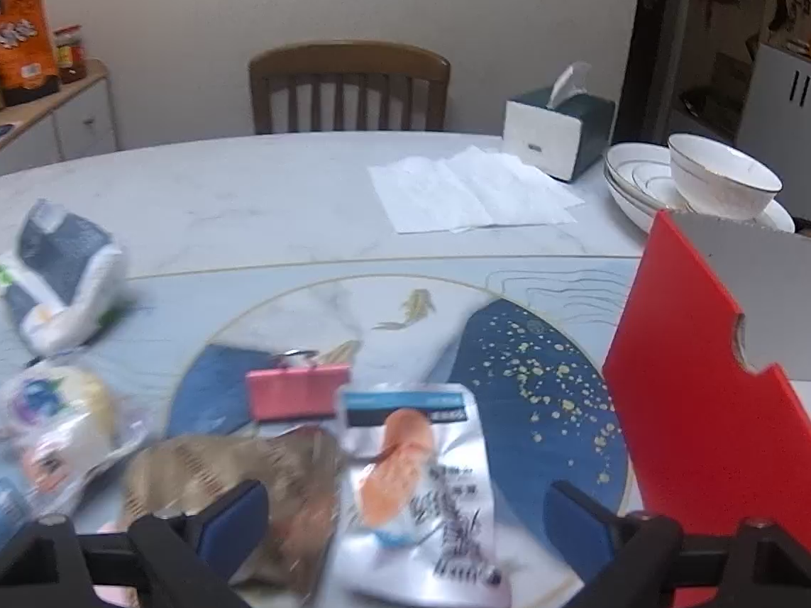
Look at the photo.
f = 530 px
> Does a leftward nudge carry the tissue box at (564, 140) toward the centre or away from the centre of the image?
toward the centre
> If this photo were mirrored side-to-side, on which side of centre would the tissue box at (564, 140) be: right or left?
left
